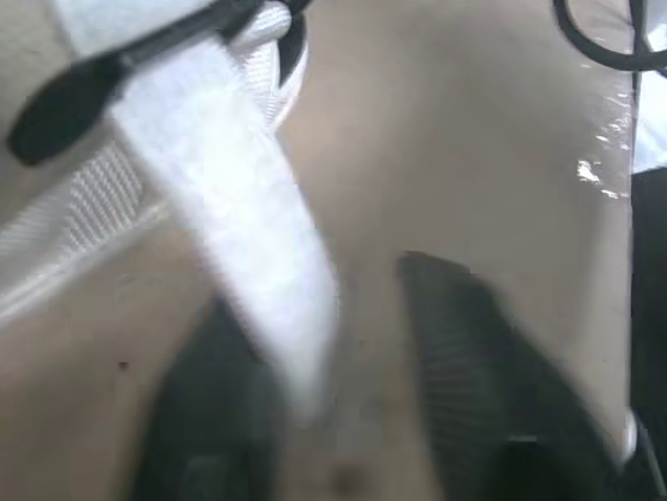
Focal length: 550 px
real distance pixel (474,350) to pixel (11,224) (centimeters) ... 6.9
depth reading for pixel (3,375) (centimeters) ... 9.1
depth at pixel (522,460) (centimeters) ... 6.3
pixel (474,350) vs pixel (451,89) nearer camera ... pixel (474,350)
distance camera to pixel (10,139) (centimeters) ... 6.6
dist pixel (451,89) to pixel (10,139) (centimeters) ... 16.6
